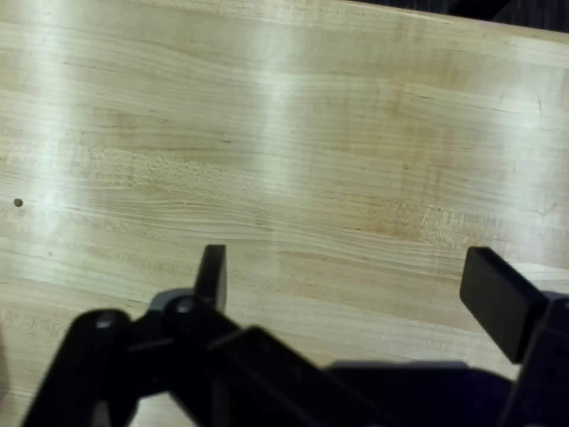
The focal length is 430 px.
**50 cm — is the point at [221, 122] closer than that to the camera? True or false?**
True

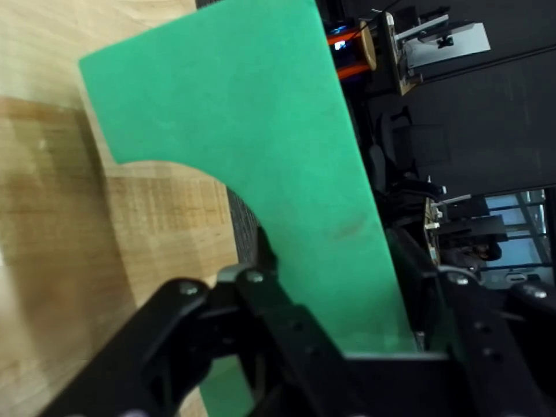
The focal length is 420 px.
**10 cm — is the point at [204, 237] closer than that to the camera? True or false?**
False

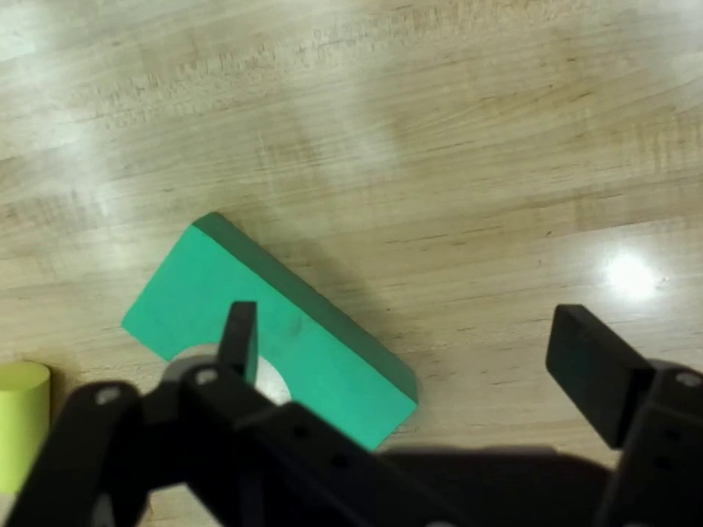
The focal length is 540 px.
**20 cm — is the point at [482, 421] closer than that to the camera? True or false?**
False

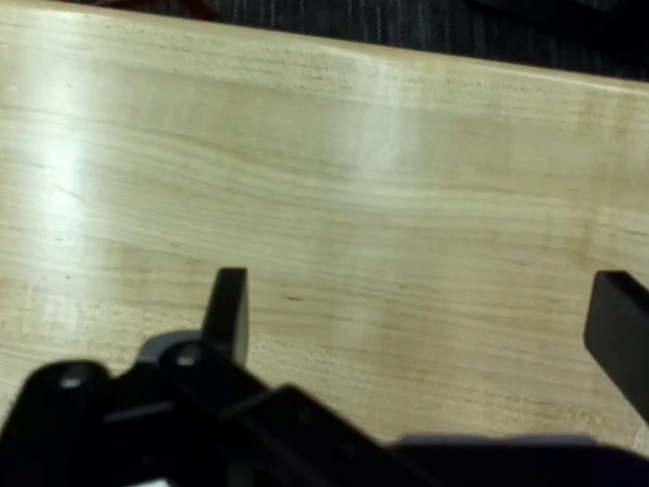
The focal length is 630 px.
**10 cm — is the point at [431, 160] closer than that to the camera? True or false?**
False

